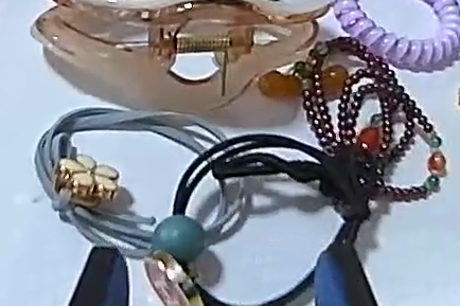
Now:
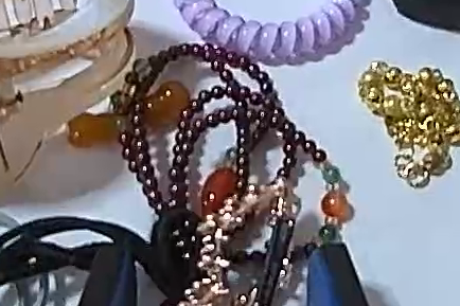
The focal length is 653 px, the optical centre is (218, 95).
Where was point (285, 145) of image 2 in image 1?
[406, 122]
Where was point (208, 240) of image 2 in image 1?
[370, 170]
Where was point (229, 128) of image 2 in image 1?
[375, 101]
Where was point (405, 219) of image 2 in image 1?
out of view
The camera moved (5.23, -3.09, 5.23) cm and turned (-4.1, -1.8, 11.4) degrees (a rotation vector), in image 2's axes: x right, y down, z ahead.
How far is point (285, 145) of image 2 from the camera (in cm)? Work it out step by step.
Same point in image 1: (406, 122)
Lens distortion: too large to triangulate
Depth by eye: about 15.1 cm
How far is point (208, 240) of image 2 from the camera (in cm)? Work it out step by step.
Same point in image 1: (370, 170)
Lens distortion: small
Without the rotation = (370, 170) rotated by (4.1, 1.8, -11.4) degrees = (398, 90)
Disparity in x = 398 - 208 = 190 px
Pixels from centre = 398 - 218 = 180 px
Depth = (focal length * move right - pixels from centre * move ahead) / disparity = (653 * 5.23 - 180 * 5.23) / 190 = (3415.19 - 941.4) / 190 = 2473.79 / 190 = 13.0 cm
